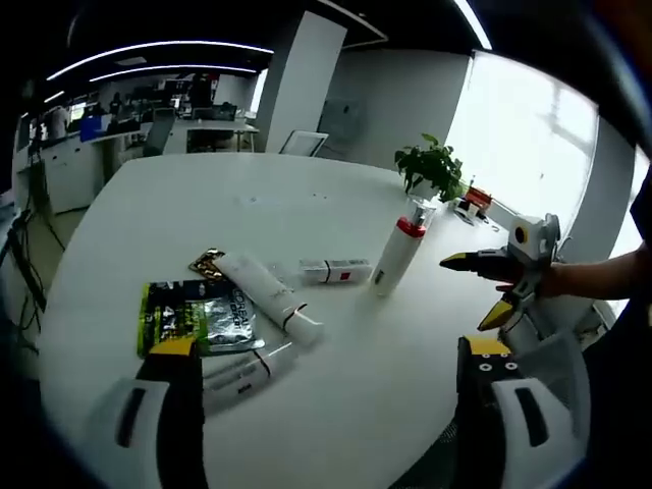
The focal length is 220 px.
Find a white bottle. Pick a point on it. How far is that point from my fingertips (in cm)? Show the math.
Where the fingertips would meet: at (326, 326), depth: about 12.4 cm
White bottle: at (409, 233), depth: about 28.7 cm
Ahead = object depth - fingertip depth = 28.7 - 12.4 = 16.3 cm
Right of the fingertips: about 11.2 cm
Down from the fingertips: about -6.4 cm
Total distance = sqrt(ahead^2 + right^2 + down^2) = sqrt(16.3^2 + 11.2^2 + (-6.4)^2) = 20.8 cm
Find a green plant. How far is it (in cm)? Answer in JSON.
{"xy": [431, 163], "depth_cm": 89.3}
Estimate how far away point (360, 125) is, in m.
2.98
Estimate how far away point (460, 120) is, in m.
1.91
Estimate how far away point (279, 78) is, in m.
2.12
